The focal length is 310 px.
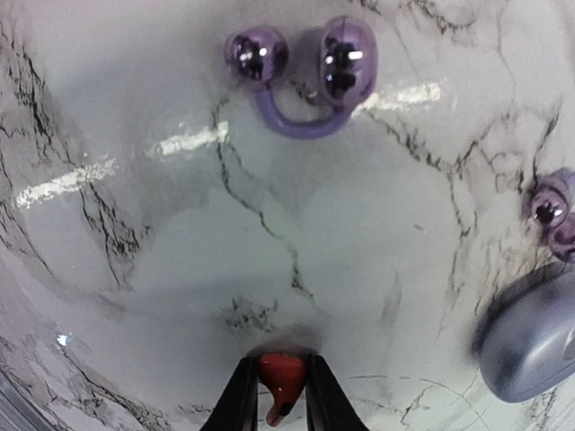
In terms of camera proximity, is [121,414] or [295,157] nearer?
[295,157]

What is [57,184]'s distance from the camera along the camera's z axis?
0.229 feet

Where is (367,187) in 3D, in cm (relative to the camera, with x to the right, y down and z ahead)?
(2.1, -0.6, 7.2)

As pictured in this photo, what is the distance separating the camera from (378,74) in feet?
0.20

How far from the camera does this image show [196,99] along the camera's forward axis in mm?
64

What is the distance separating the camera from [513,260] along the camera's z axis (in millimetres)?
82

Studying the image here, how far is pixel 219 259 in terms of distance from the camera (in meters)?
0.08

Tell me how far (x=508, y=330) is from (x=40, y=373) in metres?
0.19

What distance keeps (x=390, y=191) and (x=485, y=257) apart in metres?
0.04

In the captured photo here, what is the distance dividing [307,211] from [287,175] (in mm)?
10

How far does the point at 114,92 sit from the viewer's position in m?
0.06

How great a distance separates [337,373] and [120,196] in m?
0.09

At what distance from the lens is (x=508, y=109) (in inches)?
2.55

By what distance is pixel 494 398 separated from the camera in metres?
0.11

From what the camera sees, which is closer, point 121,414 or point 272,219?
point 272,219

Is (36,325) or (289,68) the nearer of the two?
(289,68)

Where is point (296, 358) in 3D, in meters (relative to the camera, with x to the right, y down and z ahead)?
(0.005, 0.045, 0.089)
